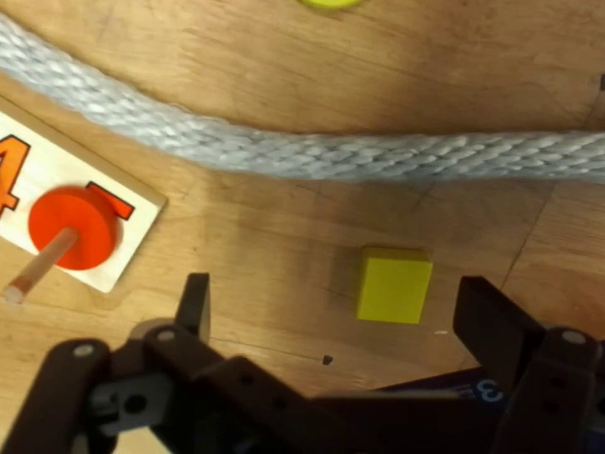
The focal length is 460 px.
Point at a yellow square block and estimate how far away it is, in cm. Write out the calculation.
Location: (394, 287)
Endpoints: (390, 322), (398, 247)
Size in pixels = √((398 − 390)² + (322 − 247)²) = 75 px
True size ≈ 3.4 cm
Depth = focal length × true size / size in pixels = 460 × 3.4 / 75 = 20.9 cm
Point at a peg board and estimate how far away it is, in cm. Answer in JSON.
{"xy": [137, 221], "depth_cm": 19.2}
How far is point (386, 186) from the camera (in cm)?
18.7
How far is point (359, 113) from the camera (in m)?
0.17
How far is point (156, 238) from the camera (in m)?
0.21
